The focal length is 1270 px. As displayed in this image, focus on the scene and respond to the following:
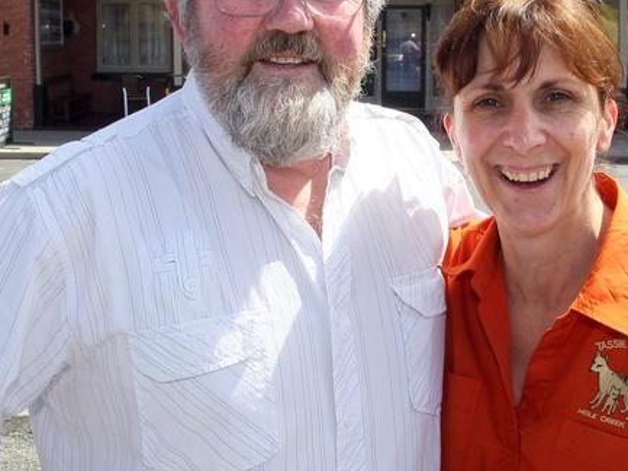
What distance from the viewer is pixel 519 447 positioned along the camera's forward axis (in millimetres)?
2316

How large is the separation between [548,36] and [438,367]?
0.66 m

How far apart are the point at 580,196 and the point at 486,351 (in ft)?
1.16

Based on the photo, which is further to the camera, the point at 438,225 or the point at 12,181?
the point at 438,225

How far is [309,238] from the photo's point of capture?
7.46 ft

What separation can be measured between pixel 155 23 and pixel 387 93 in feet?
16.4

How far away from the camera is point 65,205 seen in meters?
2.11

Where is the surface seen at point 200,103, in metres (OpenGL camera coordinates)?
(-0.21, 0.24, -2.37)

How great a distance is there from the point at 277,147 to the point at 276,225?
5.6 inches

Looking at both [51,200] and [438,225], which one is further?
[438,225]

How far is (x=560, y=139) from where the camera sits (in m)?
2.36

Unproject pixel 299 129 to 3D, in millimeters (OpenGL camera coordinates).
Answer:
(-25, 191, -2296)

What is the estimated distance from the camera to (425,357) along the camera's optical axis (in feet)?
7.85

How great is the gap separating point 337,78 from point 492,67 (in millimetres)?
292

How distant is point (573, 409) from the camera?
225 centimetres

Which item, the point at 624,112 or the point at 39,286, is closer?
the point at 39,286

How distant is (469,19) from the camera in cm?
238

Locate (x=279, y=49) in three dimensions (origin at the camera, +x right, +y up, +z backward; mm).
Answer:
(-63, 343, -2355)

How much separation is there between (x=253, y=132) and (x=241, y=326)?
360 mm

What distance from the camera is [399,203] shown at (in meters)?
2.53

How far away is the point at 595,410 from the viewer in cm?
223
